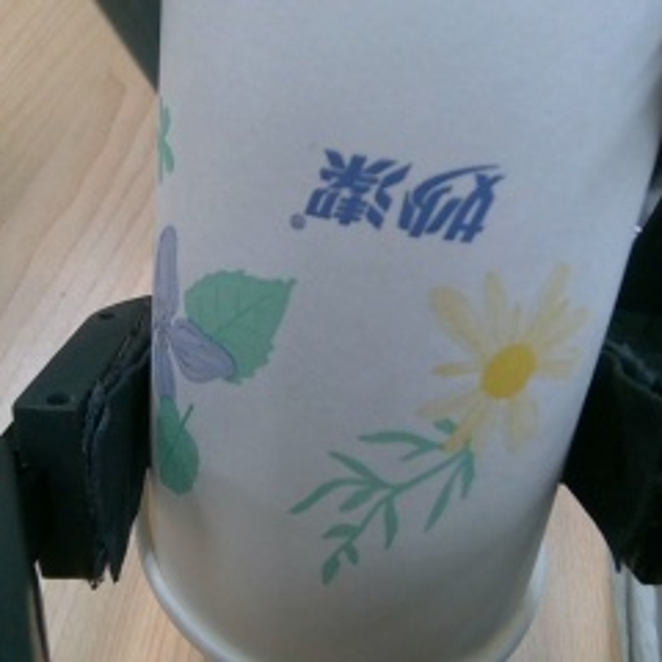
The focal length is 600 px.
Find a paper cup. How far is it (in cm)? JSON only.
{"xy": [406, 144], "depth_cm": 5.2}
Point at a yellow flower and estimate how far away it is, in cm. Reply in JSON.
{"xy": [514, 346], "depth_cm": 6.1}
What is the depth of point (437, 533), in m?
0.07
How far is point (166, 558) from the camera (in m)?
0.09
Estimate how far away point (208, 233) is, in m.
0.06
